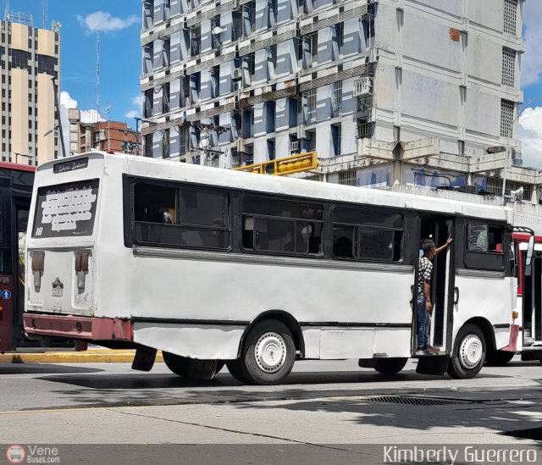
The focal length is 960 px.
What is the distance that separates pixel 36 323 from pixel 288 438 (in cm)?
615

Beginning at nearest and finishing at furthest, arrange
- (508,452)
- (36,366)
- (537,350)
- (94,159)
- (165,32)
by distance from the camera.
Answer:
(508,452), (94,159), (36,366), (537,350), (165,32)

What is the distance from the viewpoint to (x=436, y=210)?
16.0m

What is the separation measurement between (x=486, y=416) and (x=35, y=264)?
22.1ft

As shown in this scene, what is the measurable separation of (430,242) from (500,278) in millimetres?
2021

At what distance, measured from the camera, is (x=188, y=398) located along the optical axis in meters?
11.3

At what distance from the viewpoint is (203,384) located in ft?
45.3

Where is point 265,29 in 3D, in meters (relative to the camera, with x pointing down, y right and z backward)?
(-13.19, -0.36, -62.50)

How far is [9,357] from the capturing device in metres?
17.8

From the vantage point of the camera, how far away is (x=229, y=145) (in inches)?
2569

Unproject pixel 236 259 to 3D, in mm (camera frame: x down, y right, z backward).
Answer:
(381, -482, -13523)

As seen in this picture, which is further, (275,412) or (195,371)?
(195,371)

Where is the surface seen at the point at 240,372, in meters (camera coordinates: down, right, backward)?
(1.96, -0.42, -13.52)

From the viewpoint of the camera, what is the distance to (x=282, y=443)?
803 cm

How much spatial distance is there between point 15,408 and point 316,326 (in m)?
5.48

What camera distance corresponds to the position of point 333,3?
57438 mm

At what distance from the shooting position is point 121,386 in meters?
13.0

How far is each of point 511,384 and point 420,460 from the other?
8.36 m

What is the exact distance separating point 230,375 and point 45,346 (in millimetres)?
3122

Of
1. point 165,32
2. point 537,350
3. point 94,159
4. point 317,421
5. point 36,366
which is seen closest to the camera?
point 317,421

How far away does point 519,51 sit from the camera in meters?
64.9

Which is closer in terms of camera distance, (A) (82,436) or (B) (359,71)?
(A) (82,436)

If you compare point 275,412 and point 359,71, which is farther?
point 359,71
